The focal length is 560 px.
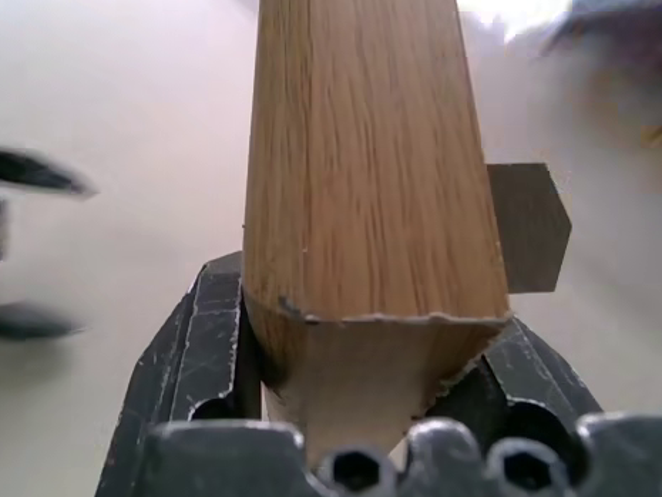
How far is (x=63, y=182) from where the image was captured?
28.5cm

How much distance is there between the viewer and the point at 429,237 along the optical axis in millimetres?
63

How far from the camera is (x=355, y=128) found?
0.224 feet

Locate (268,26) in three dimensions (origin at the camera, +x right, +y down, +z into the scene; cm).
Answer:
(-1.0, -3.5, 8.9)

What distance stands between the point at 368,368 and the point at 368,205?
0.019m

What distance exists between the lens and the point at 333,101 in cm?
7.0

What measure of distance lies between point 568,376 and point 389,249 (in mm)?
29

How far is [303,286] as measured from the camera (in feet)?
0.192

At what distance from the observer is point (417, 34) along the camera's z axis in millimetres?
78

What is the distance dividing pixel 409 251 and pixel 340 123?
0.018 metres

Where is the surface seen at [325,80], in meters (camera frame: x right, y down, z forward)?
(-0.001, -0.021, 0.071)

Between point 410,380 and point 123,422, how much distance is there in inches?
1.36

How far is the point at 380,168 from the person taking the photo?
0.066m

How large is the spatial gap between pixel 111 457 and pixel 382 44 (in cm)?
6.1

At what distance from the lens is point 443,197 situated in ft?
0.215

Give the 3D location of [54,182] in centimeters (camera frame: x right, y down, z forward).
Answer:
(-14.4, -3.4, 28.4)

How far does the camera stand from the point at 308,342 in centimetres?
6.1
